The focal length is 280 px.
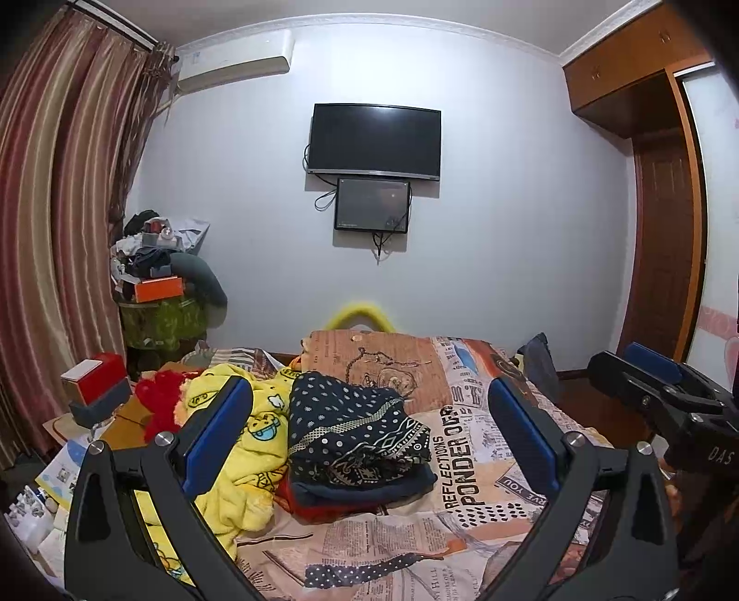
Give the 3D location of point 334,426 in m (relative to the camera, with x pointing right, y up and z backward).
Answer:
(-0.054, -0.189, -0.382)

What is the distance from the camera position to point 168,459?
5.4cm

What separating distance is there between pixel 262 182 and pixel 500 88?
167.2 centimetres

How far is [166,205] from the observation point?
1505 millimetres

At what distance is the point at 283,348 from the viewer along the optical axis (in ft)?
5.644

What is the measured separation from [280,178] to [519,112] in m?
1.611

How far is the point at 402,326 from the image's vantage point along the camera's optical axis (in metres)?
1.696

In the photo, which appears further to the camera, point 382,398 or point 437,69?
point 437,69

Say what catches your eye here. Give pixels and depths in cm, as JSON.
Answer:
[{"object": "newspaper-print bed", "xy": [467, 467], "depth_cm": 44.5}, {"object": "folded navy polka-dot garment", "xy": [356, 430], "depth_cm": 39.5}, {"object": "crumpled yellow fleece blanket", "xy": [249, 444], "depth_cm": 45.9}]

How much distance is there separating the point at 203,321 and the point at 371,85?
1804mm

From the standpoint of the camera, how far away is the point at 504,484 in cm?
38.8

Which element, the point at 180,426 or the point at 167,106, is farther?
the point at 167,106

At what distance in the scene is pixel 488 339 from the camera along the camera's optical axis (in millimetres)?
1719

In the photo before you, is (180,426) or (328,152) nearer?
(180,426)

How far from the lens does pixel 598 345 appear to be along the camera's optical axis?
1.753 meters

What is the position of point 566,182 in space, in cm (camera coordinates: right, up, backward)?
(134.2, 79.0, -149.3)

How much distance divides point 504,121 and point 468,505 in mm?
1939

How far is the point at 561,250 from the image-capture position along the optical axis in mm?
1595
